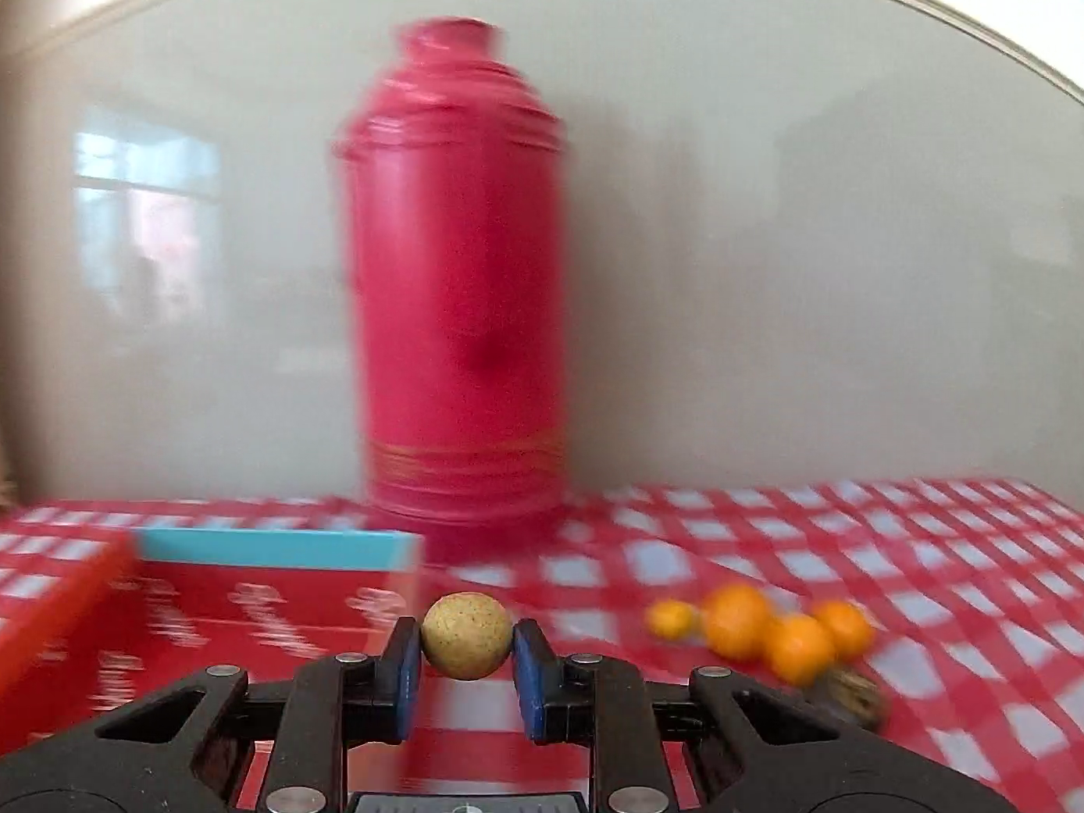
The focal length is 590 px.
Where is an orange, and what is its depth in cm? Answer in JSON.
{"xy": [851, 631], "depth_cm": 23.2}
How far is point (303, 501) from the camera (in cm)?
47.8
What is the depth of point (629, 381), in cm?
47.2
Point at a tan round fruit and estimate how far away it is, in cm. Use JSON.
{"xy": [465, 631], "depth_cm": 12.7}
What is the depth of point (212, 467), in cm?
52.1
